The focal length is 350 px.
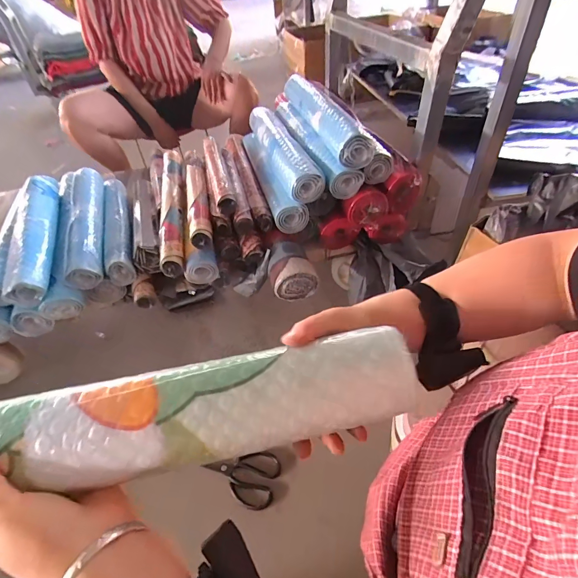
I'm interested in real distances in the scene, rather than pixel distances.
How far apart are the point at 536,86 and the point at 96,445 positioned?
164.8cm

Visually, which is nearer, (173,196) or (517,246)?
(517,246)

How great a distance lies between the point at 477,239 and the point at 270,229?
436 mm

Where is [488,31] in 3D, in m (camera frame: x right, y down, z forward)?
(0.841, -1.083, 1.461)

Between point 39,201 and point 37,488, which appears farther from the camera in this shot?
point 39,201

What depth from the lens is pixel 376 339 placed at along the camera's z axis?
0.981ft

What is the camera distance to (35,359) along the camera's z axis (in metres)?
1.041

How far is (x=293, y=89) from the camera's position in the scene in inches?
39.71

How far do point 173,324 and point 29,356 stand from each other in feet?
1.357

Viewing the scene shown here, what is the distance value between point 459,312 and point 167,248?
0.600 metres

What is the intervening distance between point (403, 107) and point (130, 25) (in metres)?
1.135

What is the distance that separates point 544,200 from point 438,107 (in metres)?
0.276

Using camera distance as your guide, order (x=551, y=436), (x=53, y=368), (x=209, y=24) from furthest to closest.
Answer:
(x=209, y=24) > (x=53, y=368) > (x=551, y=436)

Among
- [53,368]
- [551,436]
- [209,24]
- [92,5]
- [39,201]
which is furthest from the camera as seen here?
[209,24]

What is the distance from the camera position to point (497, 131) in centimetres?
84.4

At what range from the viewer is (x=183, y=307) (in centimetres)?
119.7

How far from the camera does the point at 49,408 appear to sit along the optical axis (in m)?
0.272

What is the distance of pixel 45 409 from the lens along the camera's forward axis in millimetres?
271

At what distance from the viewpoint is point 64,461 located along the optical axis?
259 millimetres

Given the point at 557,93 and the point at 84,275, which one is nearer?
the point at 84,275

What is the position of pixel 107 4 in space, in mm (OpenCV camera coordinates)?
(-690, -1082, 1318)

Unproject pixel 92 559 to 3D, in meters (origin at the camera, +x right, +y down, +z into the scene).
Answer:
(-0.131, 0.179, 0.230)

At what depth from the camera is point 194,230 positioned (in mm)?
739
